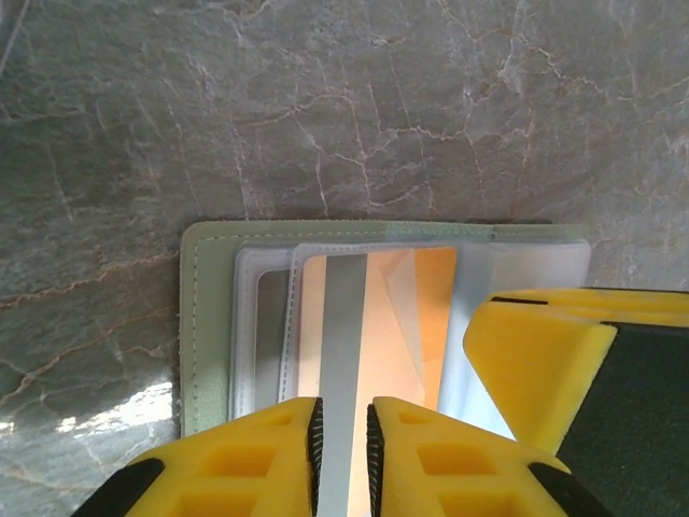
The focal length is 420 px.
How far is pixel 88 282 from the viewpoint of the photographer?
0.295 ft

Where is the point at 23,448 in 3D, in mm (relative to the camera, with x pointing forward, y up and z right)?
(91, -41, -68)

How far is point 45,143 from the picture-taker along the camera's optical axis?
0.081 meters

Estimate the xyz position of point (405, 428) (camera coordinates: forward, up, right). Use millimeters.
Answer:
(74, -30, 12)

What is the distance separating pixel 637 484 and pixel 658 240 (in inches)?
7.60

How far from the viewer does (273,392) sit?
110 millimetres

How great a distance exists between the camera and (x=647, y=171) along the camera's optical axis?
0.205 metres

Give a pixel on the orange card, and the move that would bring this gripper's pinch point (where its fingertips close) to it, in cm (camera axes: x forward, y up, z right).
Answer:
[399, 324], offset (3.3, 1.5, 1.7)

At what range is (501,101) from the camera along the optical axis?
5.59 inches

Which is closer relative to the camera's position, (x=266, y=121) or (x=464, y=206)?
(x=266, y=121)

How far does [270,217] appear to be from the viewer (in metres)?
0.108

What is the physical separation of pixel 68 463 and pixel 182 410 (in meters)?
0.026

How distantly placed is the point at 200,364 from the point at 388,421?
0.054m

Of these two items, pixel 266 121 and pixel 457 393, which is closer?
pixel 266 121

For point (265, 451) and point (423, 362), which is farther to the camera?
point (423, 362)

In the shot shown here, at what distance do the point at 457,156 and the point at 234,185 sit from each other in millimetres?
74

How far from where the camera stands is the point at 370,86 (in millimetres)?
115

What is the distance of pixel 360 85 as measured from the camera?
0.113m
